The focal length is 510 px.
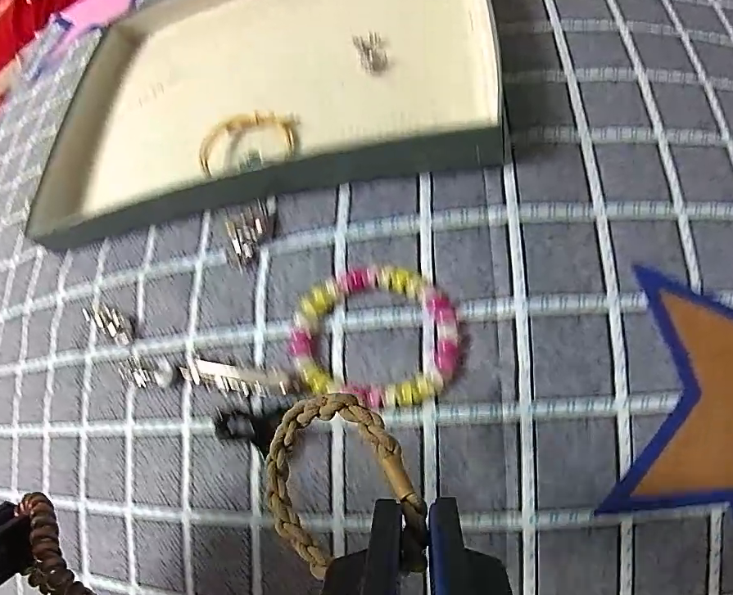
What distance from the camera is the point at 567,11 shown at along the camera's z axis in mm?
257

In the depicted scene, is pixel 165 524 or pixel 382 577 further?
pixel 165 524

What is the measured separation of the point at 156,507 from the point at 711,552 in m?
0.260

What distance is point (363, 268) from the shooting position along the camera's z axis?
0.750 feet

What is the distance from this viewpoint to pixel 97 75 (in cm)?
34.1

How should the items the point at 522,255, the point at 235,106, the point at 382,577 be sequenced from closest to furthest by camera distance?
1. the point at 382,577
2. the point at 522,255
3. the point at 235,106

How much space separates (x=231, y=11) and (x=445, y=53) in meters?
0.190

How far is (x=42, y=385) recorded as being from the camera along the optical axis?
0.277 meters

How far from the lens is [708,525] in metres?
0.152

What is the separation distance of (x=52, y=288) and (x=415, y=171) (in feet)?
0.825

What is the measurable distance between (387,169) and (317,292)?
66mm

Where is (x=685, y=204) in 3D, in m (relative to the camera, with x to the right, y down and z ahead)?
(0.145, -0.050, 0.199)

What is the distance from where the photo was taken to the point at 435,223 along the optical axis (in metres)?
0.229

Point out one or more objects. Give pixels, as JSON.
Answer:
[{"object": "gold bangle", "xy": [248, 141]}]

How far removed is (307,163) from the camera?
228mm

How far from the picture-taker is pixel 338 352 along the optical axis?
8.72 inches

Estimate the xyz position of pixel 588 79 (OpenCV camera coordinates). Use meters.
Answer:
(0.114, -0.122, 0.235)

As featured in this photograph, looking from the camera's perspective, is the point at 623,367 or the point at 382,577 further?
the point at 623,367
